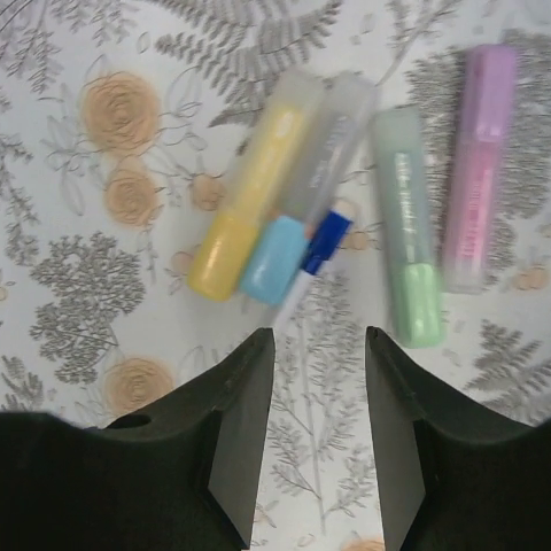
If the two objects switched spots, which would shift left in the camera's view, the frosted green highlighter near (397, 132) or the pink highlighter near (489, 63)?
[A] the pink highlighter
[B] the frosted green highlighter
A
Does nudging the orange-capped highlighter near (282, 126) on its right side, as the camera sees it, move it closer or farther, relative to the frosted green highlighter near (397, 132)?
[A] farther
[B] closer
A
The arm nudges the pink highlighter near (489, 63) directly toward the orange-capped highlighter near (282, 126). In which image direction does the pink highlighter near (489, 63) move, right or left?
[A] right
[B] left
B
